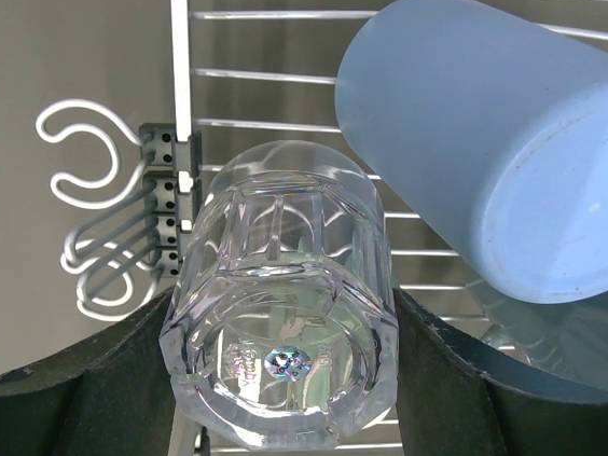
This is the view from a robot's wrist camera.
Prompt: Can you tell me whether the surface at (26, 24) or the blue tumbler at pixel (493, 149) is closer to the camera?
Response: The blue tumbler at pixel (493, 149), by the look of it.

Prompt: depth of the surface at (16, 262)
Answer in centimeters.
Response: Approximately 27.4 centimeters.

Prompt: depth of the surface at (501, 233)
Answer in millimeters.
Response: Somewhere near 101 millimeters.

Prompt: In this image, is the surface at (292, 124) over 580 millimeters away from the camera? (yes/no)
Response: no

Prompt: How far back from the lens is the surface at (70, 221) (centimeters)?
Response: Estimated at 26.8 centimeters.

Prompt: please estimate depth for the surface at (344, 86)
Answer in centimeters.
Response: About 20.0 centimeters from the camera.

